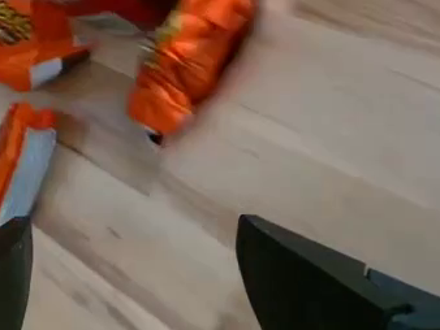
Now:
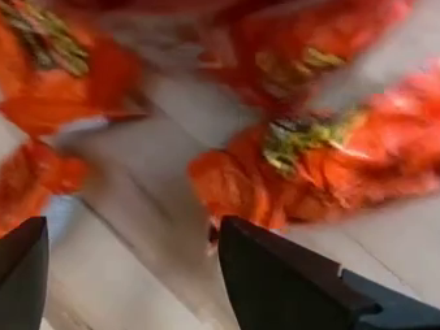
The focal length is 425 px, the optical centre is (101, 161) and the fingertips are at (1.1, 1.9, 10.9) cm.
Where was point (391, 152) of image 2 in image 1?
[207, 20]
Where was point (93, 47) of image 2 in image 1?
[30, 11]
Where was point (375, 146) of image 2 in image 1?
[199, 21]
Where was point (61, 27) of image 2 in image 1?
[13, 13]
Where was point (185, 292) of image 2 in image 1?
[145, 187]
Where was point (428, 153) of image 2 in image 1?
[226, 10]
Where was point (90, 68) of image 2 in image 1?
[33, 25]
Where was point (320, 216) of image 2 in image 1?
[206, 90]
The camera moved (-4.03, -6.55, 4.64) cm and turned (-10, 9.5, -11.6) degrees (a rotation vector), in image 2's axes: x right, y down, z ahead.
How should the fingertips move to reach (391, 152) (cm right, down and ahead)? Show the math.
Match in image 1: (207, 20)
Lens distortion: small
With the camera's turn undone = (207, 20) rotated by (10, -9.5, 11.6) degrees = (174, -43)
Disparity in x = 174 - 391 = -217 px
Pixels from centre = 174 - 101 = 73 px
Depth = (focal length * move right - pixels from centre * move ahead) / disparity = (425 * (-4.03) - 73 * 4.64) / (-217) = (-1712.75 - 338.72) / (-217) = -2051.47 / (-217) = 9.5 cm
Right of the camera = (x - centre x) * depth / focal length = (391 - 101) * 9.5 / 425 = 6.5 cm
Down from the camera = (y - centre y) * depth / focal length = (152 - 161) * 9.5 / 425 = -0.2 cm
Offset = (right, down, depth) - fingertips = (6.5, -0.2, 9.5) - (1.1, 1.9, 10.9) = (5.4, -2.1, -1.4) cm
Between the fingers? no
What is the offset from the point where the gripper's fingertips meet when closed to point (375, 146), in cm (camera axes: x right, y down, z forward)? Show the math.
Match in image 1: (199, 21)
Lens distortion: small
With the camera's turn undone = (199, 21) rotated by (10, -9.5, 11.6) degrees = (166, -44)
Disparity in x = 166 - 375 = -209 px
Pixels from centre = 166 - 101 = 65 px
Depth = (focal length * move right - pixels from centre * move ahead) / disparity = (425 * (-4.03) - 65 * 4.64) / (-209) = (-1712.75 - 301.6) / (-209) = -2014.35 / (-209) = 9.6 cm
Right of the camera = (x - centre x) * depth / focal length = (375 - 101) * 9.6 / 425 = 6.2 cm
Down from the camera = (y - centre y) * depth / focal length = (146 - 161) * 9.6 / 425 = -0.3 cm
Offset = (right, down, depth) - fingertips = (6.2, -0.3, 9.6) - (1.1, 1.9, 10.9) = (5.1, -2.2, -1.3) cm
Between the fingers? no
